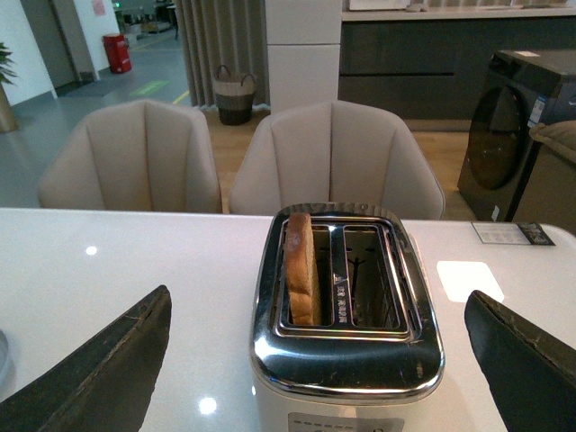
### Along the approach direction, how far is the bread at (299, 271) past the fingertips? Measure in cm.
16.4

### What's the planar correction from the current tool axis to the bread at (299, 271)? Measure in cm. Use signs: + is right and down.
0.1, 11.9

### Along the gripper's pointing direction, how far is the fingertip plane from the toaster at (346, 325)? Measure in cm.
13.0

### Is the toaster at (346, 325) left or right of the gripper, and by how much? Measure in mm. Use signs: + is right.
39

